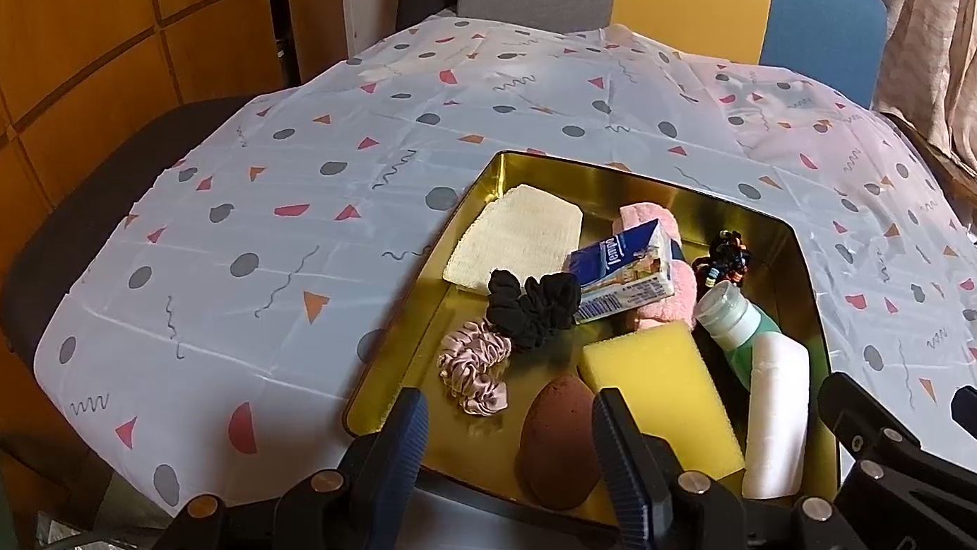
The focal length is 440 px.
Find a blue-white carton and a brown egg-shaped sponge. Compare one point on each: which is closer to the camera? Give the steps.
Blue-white carton: pixel (625, 270), depth: about 27.1 cm
Brown egg-shaped sponge: pixel (561, 454), depth: about 21.0 cm
Comparison: 21.0 < 27.1
Closer: brown egg-shaped sponge
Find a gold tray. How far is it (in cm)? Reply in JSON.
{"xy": [406, 326], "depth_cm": 26.2}
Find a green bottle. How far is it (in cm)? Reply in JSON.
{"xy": [738, 319], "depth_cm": 25.4}
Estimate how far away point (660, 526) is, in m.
0.067
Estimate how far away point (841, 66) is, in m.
0.762
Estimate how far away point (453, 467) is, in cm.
23.6
